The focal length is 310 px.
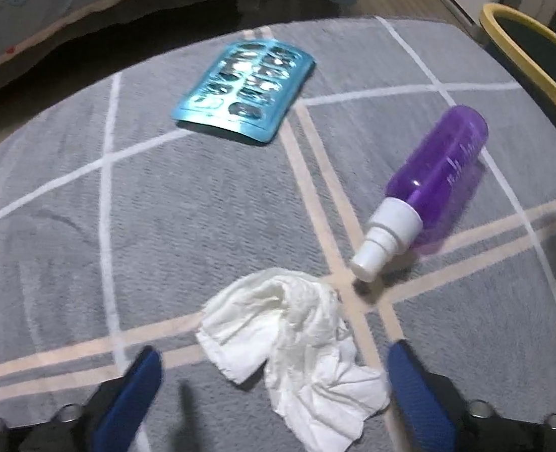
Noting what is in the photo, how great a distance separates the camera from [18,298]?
5.47 inches

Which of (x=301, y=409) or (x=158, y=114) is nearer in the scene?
(x=301, y=409)

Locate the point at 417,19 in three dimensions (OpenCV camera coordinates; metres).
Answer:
(0.146, -0.225, 0.252)

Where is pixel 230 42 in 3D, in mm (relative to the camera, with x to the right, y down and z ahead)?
(-38, -154, 225)

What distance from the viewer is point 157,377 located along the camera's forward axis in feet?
0.319

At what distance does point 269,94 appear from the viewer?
0.616ft

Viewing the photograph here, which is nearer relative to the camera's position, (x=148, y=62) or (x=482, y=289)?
(x=482, y=289)

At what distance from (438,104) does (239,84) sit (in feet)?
0.464

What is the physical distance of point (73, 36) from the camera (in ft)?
1.547

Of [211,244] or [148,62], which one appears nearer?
[211,244]

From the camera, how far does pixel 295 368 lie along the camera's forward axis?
117 mm

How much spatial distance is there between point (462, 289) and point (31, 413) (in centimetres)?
24.8

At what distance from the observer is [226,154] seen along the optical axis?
176 millimetres

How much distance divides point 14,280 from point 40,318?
40 mm

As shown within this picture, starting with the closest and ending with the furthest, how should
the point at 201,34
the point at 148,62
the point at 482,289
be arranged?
the point at 482,289 → the point at 148,62 → the point at 201,34

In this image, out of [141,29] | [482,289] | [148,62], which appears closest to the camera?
[482,289]

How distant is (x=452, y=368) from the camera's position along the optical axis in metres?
0.120

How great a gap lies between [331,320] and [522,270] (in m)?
0.123

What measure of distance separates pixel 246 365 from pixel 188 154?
0.403 ft

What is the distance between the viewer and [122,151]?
0.182 m

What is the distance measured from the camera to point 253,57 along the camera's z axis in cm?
20.3

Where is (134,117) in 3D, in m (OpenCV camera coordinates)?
(-0.100, -0.080, 0.195)

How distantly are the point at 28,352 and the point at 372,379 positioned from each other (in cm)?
18.5
